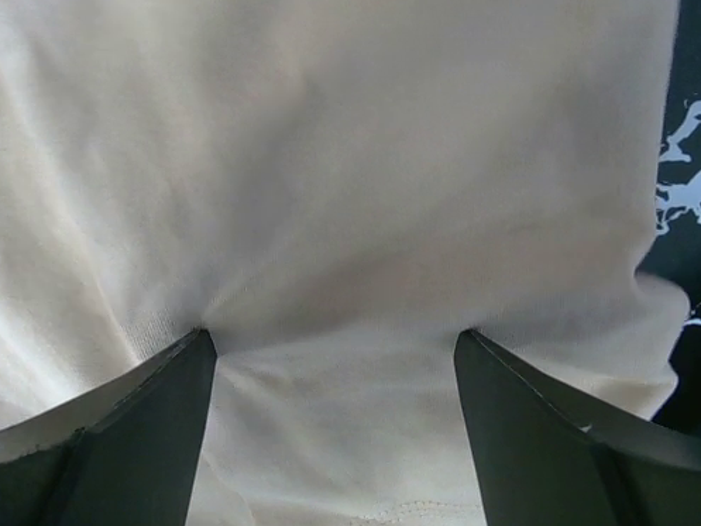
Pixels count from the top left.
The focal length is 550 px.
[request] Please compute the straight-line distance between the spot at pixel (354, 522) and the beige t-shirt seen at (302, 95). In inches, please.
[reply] 5.7in
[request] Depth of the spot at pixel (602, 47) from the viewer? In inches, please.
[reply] 4.5in
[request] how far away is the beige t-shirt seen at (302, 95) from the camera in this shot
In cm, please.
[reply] 11.7cm
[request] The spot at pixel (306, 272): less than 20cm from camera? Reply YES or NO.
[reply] YES
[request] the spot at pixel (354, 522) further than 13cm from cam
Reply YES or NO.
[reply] YES
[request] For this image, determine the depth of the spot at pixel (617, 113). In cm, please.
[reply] 12.2cm
